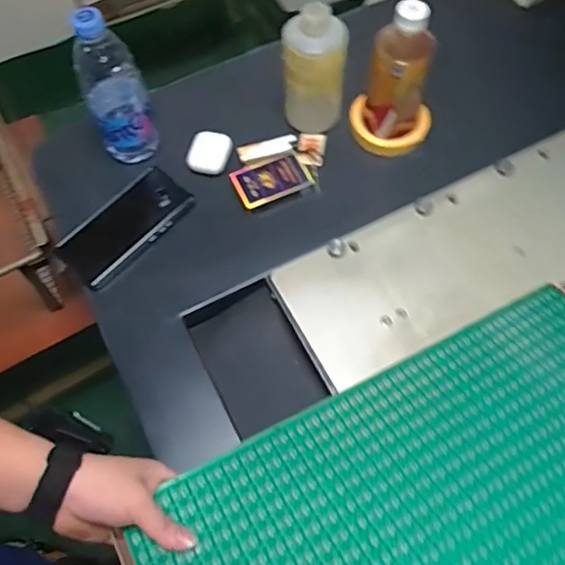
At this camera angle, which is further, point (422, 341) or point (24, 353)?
point (24, 353)

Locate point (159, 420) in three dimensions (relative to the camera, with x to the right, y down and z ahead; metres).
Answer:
(-0.140, 0.157, 0.652)

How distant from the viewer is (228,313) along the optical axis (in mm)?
674

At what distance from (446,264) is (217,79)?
1.453 feet

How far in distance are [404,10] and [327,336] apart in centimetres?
35.6

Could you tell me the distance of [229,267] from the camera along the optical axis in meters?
0.71

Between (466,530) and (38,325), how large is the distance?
82.0cm

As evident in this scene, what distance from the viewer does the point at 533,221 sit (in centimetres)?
67.4

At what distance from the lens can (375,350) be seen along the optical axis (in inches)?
24.10

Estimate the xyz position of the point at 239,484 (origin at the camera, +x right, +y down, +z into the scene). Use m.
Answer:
(-0.037, 0.175, 0.496)

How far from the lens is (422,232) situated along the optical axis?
0.67 m

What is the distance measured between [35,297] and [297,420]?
66.7 centimetres

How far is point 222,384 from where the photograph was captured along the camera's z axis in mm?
656

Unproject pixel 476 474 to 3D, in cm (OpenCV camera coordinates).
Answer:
(16.6, 16.4, 48.9)

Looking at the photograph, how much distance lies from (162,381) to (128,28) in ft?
4.65

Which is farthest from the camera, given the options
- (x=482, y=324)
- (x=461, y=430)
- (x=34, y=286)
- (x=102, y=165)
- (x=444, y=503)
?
(x=34, y=286)

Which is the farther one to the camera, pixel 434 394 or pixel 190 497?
pixel 434 394

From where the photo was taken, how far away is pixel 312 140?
29.91 inches

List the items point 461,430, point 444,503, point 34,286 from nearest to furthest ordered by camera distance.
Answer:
point 444,503, point 461,430, point 34,286

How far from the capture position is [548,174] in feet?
2.33

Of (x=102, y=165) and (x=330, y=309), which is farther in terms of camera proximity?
(x=102, y=165)

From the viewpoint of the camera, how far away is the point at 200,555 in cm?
45.8

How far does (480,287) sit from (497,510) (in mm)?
251
